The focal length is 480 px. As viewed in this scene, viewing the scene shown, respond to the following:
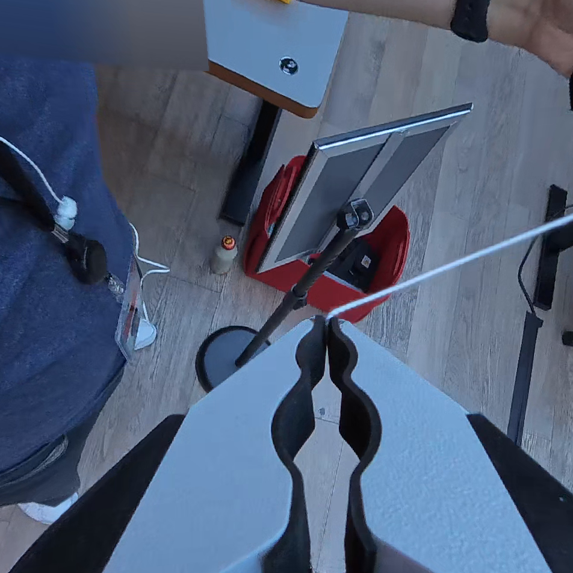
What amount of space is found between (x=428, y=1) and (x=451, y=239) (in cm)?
157.8

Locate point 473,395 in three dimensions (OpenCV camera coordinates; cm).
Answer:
(68.3, 39.9, 165.2)

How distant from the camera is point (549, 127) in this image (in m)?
2.179

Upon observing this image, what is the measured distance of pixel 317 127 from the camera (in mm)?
1838

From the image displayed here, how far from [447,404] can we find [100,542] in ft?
0.216

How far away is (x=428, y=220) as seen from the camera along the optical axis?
6.058 feet

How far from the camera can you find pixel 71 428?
51.6 cm

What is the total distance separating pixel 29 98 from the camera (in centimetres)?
28.9

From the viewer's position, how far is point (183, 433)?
0.090m

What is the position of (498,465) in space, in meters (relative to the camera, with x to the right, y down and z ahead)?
(0.037, 0.031, 0.076)

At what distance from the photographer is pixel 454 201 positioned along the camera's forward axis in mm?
1905

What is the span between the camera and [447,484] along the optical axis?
0.074m

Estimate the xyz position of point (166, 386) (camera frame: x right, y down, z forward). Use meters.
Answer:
(-0.337, 0.301, 1.412)

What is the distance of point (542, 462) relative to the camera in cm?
162.8
